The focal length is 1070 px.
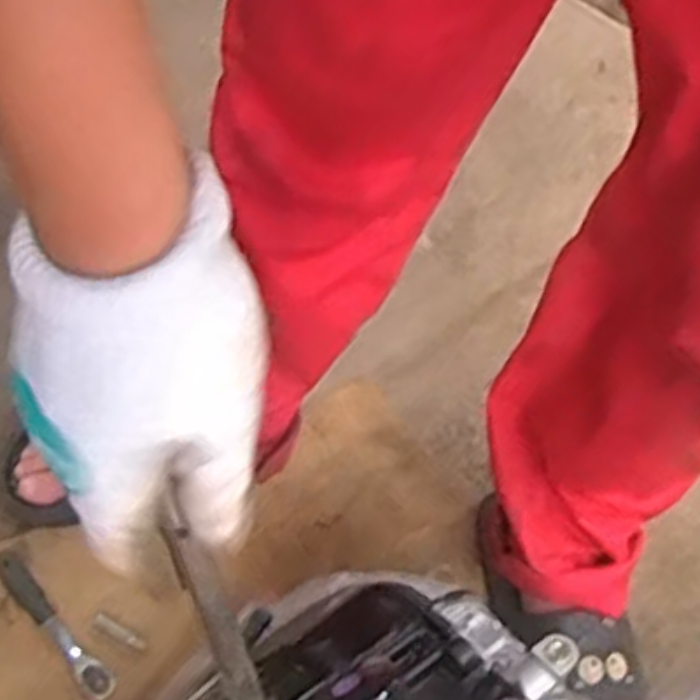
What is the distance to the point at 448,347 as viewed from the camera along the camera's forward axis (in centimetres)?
112.8

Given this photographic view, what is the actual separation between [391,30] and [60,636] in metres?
0.55

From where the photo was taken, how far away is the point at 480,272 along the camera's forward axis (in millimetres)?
1176

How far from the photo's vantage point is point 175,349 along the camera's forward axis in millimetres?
320

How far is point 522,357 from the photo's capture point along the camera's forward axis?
79.6 centimetres

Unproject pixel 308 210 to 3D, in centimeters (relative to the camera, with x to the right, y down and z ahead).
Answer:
(-2.8, -9.4, 74.2)

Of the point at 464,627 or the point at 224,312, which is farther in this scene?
the point at 464,627

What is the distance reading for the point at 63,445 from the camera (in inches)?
13.25

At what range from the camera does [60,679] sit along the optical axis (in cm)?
86.5

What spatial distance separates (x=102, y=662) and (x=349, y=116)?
490mm

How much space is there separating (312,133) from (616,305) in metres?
0.24

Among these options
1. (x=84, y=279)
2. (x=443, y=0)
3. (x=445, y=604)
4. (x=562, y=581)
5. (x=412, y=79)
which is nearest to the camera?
(x=84, y=279)

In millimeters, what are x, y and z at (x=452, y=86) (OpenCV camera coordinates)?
(62, -160, 680)

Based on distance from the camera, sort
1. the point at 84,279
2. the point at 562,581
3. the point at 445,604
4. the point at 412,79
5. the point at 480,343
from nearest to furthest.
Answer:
the point at 84,279 → the point at 412,79 → the point at 445,604 → the point at 562,581 → the point at 480,343

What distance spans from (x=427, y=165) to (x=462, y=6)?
0.15m

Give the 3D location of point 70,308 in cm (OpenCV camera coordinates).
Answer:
(-8.3, -1.2, 31.9)

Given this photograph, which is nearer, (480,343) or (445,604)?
(445,604)

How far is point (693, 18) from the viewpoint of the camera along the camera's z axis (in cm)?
54.6

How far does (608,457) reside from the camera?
744mm

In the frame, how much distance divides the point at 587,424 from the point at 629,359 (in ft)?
0.19

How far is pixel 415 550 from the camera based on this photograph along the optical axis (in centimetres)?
97.5

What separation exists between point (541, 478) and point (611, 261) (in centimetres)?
19.4
